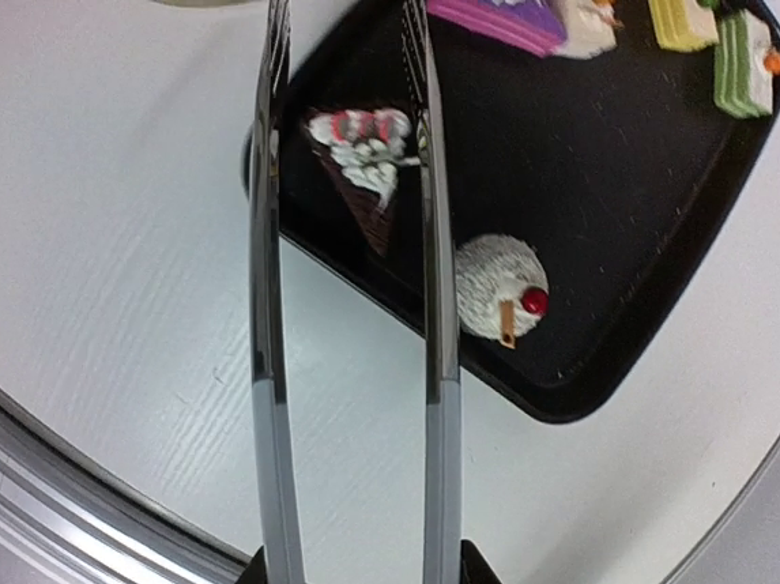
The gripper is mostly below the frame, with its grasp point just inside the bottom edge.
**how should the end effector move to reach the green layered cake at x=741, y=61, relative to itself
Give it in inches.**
right by 9.4; up by 6.0; forward by 7.5

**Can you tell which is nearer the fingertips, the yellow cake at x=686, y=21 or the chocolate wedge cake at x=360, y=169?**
chocolate wedge cake

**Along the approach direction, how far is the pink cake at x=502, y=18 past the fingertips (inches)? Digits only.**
6.9

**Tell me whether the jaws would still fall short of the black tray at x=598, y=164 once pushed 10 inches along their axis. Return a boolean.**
False

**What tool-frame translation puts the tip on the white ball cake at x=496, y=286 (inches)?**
right by 2.4; up by 0.4; forward by 5.6

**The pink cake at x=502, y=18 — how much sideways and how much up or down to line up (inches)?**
right by 2.7; up by 5.5

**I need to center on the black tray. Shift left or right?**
right

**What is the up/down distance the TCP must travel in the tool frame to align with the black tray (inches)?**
up by 2.6

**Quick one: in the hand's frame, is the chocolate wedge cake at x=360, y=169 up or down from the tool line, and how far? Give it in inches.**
up by 2.5

